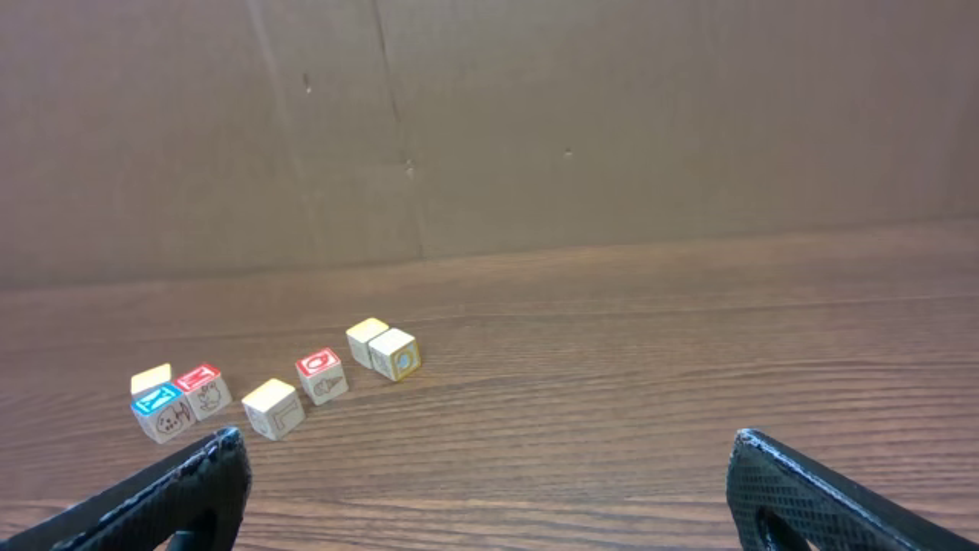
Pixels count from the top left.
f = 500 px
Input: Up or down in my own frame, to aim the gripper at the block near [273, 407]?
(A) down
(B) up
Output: (A) down
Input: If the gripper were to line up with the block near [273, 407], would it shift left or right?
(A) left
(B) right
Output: (A) left
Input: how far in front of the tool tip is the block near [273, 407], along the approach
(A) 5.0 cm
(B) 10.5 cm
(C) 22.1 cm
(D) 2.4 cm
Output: (C) 22.1 cm
